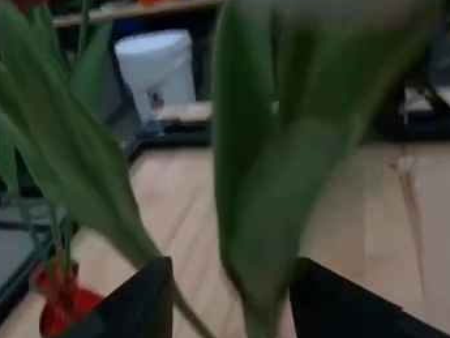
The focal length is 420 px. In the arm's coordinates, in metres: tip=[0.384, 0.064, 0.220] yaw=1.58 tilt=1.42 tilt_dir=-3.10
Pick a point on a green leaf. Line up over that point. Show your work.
Green leaf: at (243, 125)
Spot straight below the gripper: (237, 279)
Error right in the image ≈ 0.006 m
Error up in the image ≈ 0.006 m
Image right, in the arm's axes = (cos(yaw), sin(yaw)) = (cos(1.58), sin(1.58)) = (-0.009, 1.000)
Image up, in the arm's axes = (-sin(yaw), cos(yaw)) = (-1.000, -0.009)
Move = error right × image right + error up × image up = 0.006 × (-0.009, 1.000) + 0.006 × (-1.000, -0.009) = (-0.006, 0.006) m
New position = tip + move = (0.384, 0.064) + (-0.006, 0.006) = (0.378, 0.070) m
Length of the move = √((-0.006)² + 0.006²) = 0.008 m
Lined up before moving (within 0.02 m)? 0.008 < 0.02, so yes
